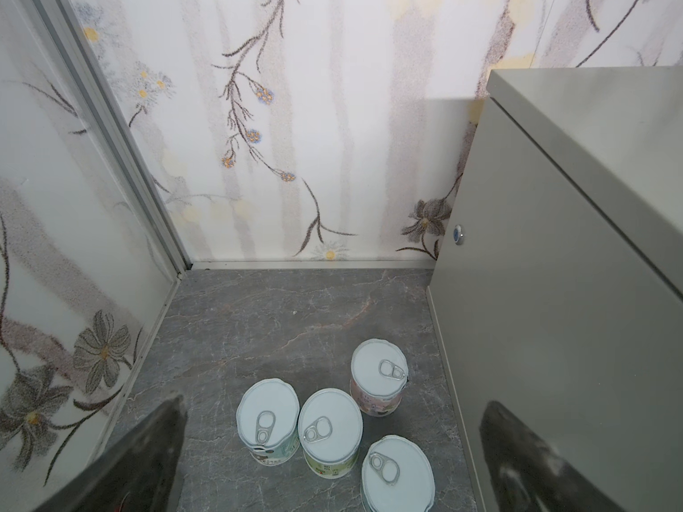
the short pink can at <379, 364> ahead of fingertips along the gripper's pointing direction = 223mm.
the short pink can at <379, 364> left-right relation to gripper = Right.
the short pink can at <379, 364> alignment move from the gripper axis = 67mm right, 225mm down.
